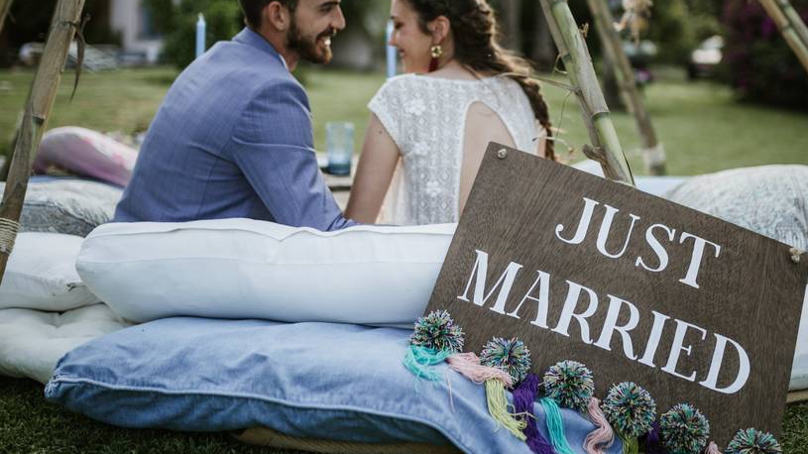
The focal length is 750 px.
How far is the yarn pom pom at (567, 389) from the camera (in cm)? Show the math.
Opposite edges: (541, 385), (594, 385)
Actual span ≈ 11.8 cm
Span in pixels = 594 - 541 = 53 px
Depth = focal length · actual span / span in pixels = 750 · 11.8 / 53 = 167.0 cm
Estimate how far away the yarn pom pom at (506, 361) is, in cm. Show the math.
Opposite edges: (487, 342), (530, 371)
Actual span ≈ 11.8 cm
Span in pixels = √((530 - 487)² + (371 - 342)²) = 52 px
Depth = focal length · actual span / span in pixels = 750 · 11.8 / 52 = 170.2 cm
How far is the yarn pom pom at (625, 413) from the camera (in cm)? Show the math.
Opposite edges: (627, 381), (627, 438)
Actual span ≈ 12.7 cm
Span in pixels = 438 - 381 = 57 px
Depth = focal length · actual span / span in pixels = 750 · 12.7 / 57 = 167.1 cm
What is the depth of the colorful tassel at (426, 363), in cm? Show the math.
Opposite edges: (405, 353), (445, 364)
Actual span ≈ 9.2 cm
Span in pixels = √((445 - 405)² + (364 - 353)²) = 41 px
Depth = focal length · actual span / span in pixels = 750 · 9.2 / 41 = 168.3 cm
